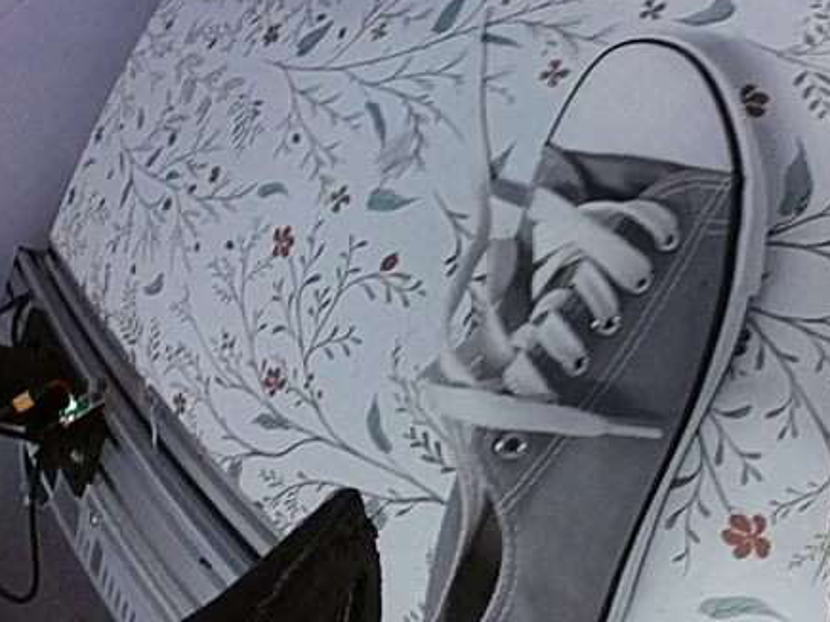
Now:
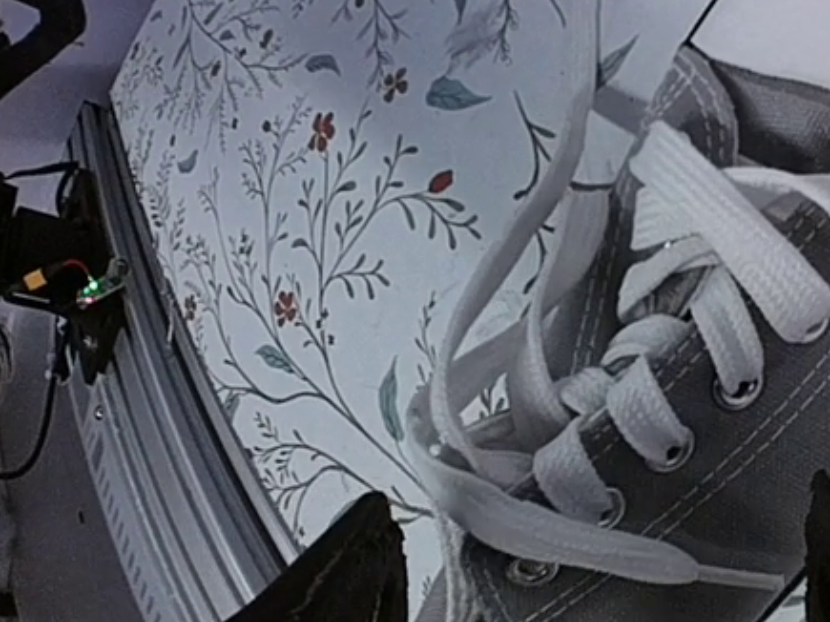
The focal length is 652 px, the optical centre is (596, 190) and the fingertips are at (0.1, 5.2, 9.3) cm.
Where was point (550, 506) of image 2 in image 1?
[518, 396]
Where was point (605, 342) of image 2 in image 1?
[528, 313]
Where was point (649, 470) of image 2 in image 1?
[568, 375]
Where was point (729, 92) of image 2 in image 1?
[576, 167]
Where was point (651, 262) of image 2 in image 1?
[546, 265]
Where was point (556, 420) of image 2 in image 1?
[510, 356]
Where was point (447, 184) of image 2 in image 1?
[395, 263]
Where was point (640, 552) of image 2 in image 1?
[573, 418]
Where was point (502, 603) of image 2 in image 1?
[499, 478]
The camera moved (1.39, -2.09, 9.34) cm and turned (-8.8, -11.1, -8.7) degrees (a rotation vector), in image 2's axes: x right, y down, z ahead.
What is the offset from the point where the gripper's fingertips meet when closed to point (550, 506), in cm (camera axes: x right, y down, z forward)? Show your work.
In image 1: (518, 396)
Lens distortion: large, but it mostly cancels out here
Without the rotation = (518, 396) rotated by (8.8, 11.1, 8.7) degrees = (623, 285)
Parallax in y = 285 - 506 = -221 px
Pixels from centre = 285 - 190 = 95 px
Depth = (focal length × move down - pixels from centre × move ahead) / parallax = (652 × (-2.09) - 95 × 9.34) / (-221) = (-1362.68 - 887.3) / (-221) = -2249.98 / (-221) = 10.2 cm
Right of the camera ≈ -0.8 cm
Down from the camera ≈ 5.4 cm
From the fingertips = (right, down, depth) - fingertips = (-0.8, 5.4, 10.2) - (0.1, 5.2, 9.3) = (-0.9, 0.2, 0.9) cm
Between the fingers? maybe
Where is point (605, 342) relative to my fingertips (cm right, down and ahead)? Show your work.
In image 1: (528, 313)
Lens distortion: small
Without the rotation = (528, 313) rotated by (8.8, 11.1, 8.7) degrees = (645, 209)
Parallax in y = 209 - 342 = -133 px
Pixels from centre = 209 - 190 = 19 px
Depth = (focal length × move down - pixels from centre × move ahead) / parallax = (652 × (-2.09) - 19 × 9.34) / (-133) = (-1362.68 - 177.46) / (-133) = -1540.14 / (-133) = 11.6 cm
Right of the camera = (x - centre x) × depth / focal length = (605 - 596) × 11.6 / 652 = 0.2 cm
Down from the camera = (y - centre y) × depth / focal length = (342 - 190) × 11.6 / 652 = 2.7 cm
From the fingertips = (right, down, depth) - fingertips = (0.2, 2.7, 11.6) - (0.1, 5.2, 9.3) = (0.1, -2.5, 2.3) cm
Between the fingers? no
